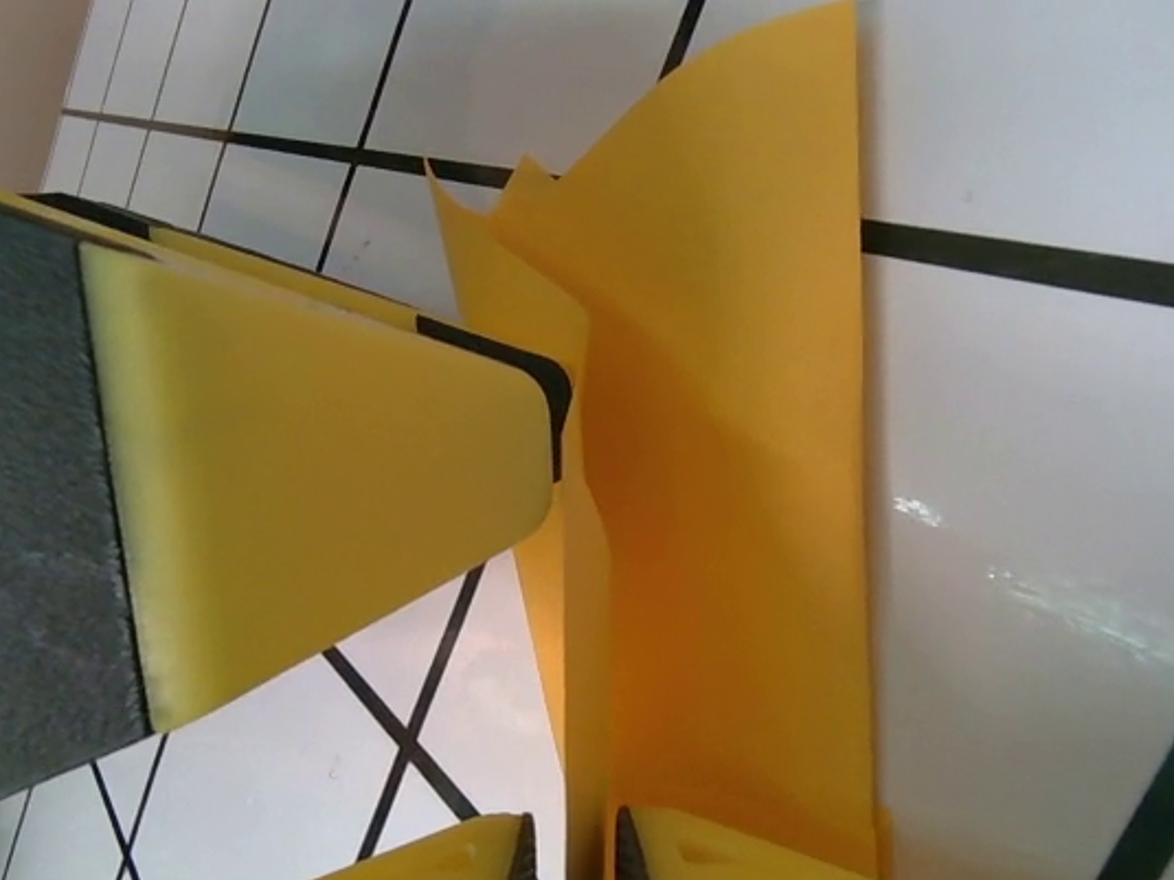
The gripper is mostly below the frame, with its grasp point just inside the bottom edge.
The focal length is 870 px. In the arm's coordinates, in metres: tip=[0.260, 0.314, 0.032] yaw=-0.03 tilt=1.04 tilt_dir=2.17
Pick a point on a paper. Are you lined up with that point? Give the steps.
Paper: at (736, 508)
Going straight down, the gripper lands at: (578, 855)
Error right in the image ≈ 0.011 m
Error up in the image ≈ 0.041 m
Image right, in the arm's axes = (cos(yaw), sin(yaw)) = (cos(-0.03), sin(-0.03)) = (1.000, -0.030)
Image up, in the arm's axes = (-sin(yaw), cos(yaw)) = (0.030, 1.000)
Move = error right · image right + error up · image up = 0.011 · (1.000, -0.030) + 0.041 · (0.030, 1.000) = (0.012, 0.041) m
Target = tip + move = (0.260, 0.314) + (0.012, 0.041) = (0.272, 0.355) m
Length of the move = √(0.012² + 0.041²) = 0.043 m
Lined up (within 0.02 m)? 0.043 ≥ 0.02, so no
